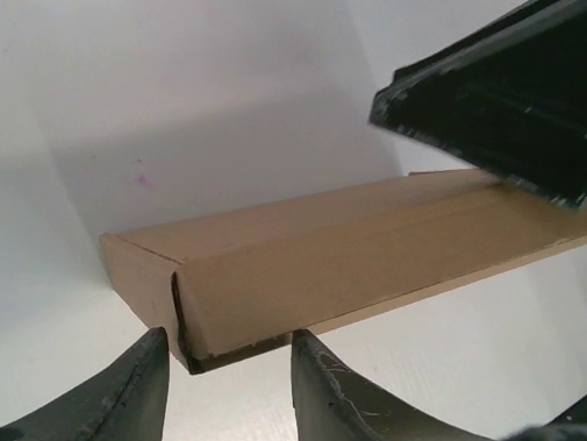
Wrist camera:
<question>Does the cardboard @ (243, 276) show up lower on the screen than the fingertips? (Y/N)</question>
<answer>N</answer>
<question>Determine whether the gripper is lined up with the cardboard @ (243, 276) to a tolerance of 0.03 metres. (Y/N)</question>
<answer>Y</answer>
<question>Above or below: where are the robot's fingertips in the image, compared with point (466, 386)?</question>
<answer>above</answer>
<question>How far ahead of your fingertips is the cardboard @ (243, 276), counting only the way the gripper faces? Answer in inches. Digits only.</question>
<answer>0.5</answer>
